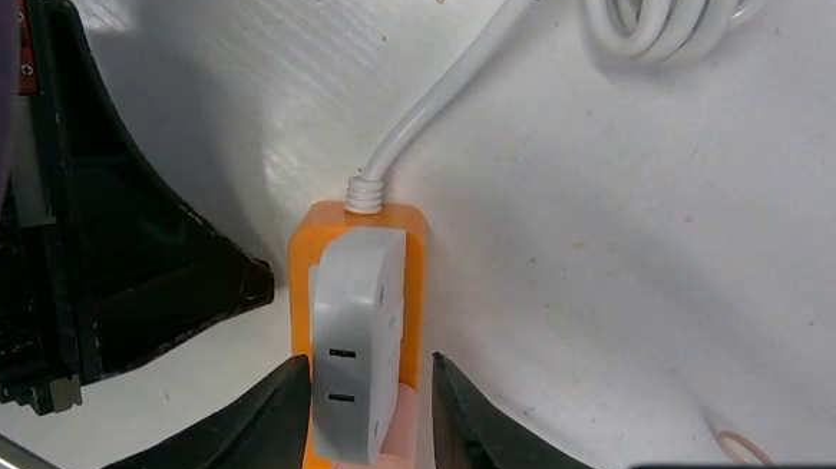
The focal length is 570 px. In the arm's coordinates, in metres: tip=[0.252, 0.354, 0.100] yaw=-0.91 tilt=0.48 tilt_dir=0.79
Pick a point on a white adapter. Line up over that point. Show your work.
White adapter: pixel (356, 316)
Going straight down, the gripper lands at: (368, 369)
Error right in the picture ~ -0.003 m
Error up in the picture ~ 0.016 m
Picture right, in the arm's axes = (cos(yaw), sin(yaw)) = (cos(-0.91), sin(-0.91)) = (0.614, -0.790)
Picture up, in the arm's axes = (-sin(yaw), cos(yaw)) = (0.790, 0.614)
Move = error right * picture right + error up * picture up = -0.003 * (0.614, -0.790) + 0.016 * (0.790, 0.614) = (0.011, 0.012) m
New position = tip + move = (0.252, 0.354) + (0.011, 0.012) = (0.263, 0.366) m
Distance to move = sqrt(0.011**2 + 0.012**2) = 0.016 m
Lined up before moving (within 0.02 m)? 0.016 < 0.02, so yes
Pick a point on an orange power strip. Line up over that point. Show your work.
Orange power strip: pixel (327, 220)
Going straight down, the gripper lands at: (368, 369)
Error right in the picture ~ -0.020 m
Error up in the picture ~ 0.025 m
Picture right, in the arm's axes = (cos(yaw), sin(yaw)) = (cos(-0.91), sin(-0.91)) = (0.614, -0.790)
Picture up, in the arm's axes = (-sin(yaw), cos(yaw)) = (0.790, 0.614)
Move = error right * picture right + error up * picture up = -0.020 * (0.614, -0.790) + 0.025 * (0.790, 0.614) = (0.007, 0.031) m
New position = tip + move = (0.252, 0.354) + (0.007, 0.031) = (0.259, 0.385) m
Distance to move = sqrt(0.007**2 + 0.031**2) = 0.032 m
Lined up before moving (within 0.02 m)? 0.032 >= 0.02, so no
